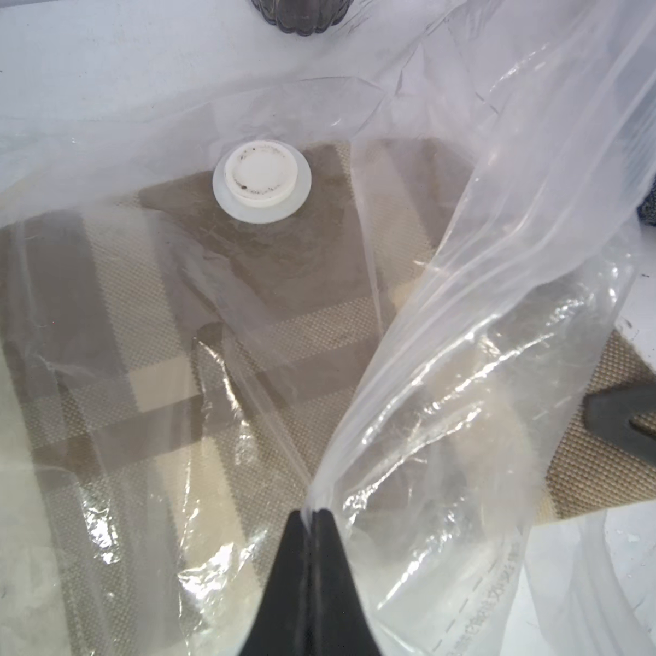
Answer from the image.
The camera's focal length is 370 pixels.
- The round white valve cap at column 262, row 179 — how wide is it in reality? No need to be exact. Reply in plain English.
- The round white valve cap at column 262, row 179 has a width of 7 centimetres.
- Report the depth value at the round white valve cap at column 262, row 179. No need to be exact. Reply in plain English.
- The z-distance from the camera to the round white valve cap at column 262, row 179 is 27 centimetres.
